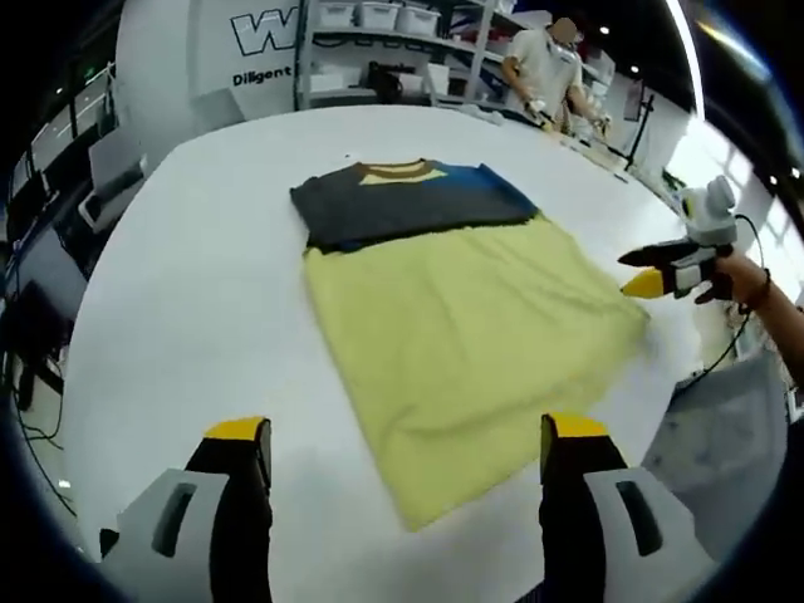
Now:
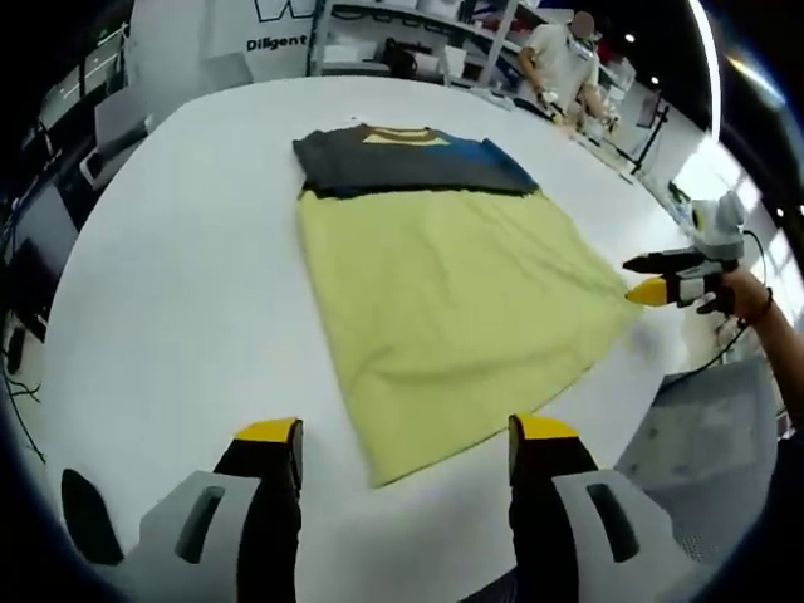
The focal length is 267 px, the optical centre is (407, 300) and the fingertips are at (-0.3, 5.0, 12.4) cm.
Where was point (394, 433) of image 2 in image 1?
[423, 483]
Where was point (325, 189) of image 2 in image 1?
[330, 244]
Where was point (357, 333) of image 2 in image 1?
[379, 396]
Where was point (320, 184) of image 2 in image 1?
[324, 239]
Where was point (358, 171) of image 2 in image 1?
[359, 221]
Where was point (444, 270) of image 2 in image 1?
[451, 316]
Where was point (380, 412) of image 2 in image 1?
[408, 466]
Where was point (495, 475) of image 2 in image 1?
[518, 501]
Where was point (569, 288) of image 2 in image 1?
[577, 315]
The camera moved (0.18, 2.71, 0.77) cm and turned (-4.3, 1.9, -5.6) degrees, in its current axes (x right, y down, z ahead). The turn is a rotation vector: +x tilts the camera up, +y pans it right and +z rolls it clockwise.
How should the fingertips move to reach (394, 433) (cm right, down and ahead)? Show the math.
Same point in image 1: (423, 483)
Lens distortion: too large to triangulate
Depth ≈ 13.8 cm
Right of the camera ≈ -0.7 cm
Down from the camera ≈ 7.5 cm
Offset = (right, down, depth) - fingertips = (-0.7, 7.5, 13.8) - (-0.3, 5.0, 12.4) = (-0.4, 2.5, 1.4) cm
Is that point where the fingertips would close? no
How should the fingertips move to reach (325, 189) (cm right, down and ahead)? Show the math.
Same point in image 1: (330, 244)
Lens distortion: too large to triangulate
Depth ≈ 23.4 cm
Right of the camera ≈ -7.9 cm
Down from the camera ≈ -10.8 cm
Offset = (right, down, depth) - fingertips = (-7.9, -10.8, 23.4) - (-0.3, 5.0, 12.4) = (-7.6, -15.8, 11.0) cm
Is that point where the fingertips would close? no
